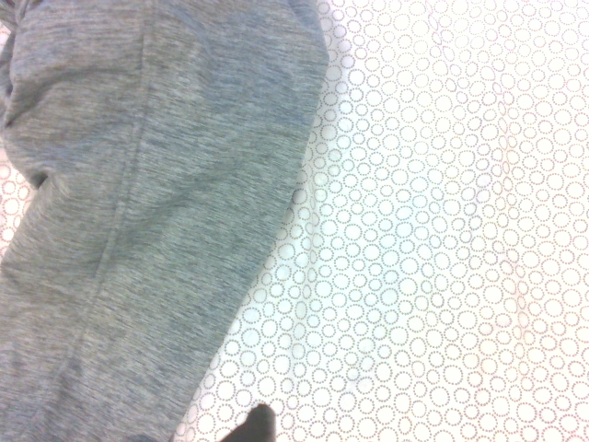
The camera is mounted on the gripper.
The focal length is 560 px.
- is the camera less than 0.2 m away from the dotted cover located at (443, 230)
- No.
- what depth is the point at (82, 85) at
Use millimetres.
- Roughly 346 mm.
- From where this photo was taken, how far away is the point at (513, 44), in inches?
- 14.1 in or so.
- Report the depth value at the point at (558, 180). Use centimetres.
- The point at (558, 180) sits about 34.5 cm away.
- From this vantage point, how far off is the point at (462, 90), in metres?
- Somewhere near 0.355 m.
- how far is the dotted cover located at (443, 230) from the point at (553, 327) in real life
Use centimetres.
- Somewhere around 8.5 cm.
